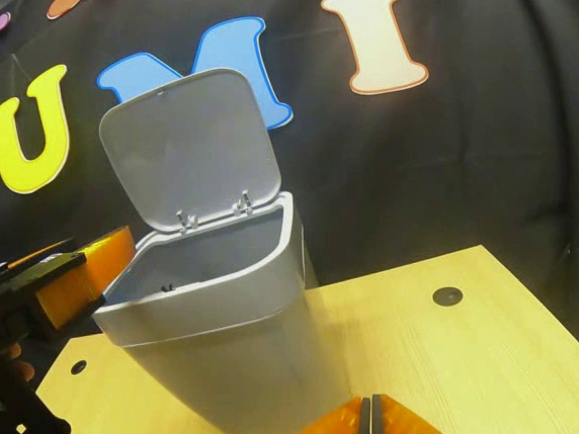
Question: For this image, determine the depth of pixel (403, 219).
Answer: 66 cm

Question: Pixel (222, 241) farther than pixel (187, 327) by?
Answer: 17 cm

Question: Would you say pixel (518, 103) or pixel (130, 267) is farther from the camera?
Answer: Pixel (518, 103)

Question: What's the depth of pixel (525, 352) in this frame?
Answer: 32 cm

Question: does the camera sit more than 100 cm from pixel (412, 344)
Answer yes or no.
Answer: No

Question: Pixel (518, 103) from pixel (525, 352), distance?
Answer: 57 cm

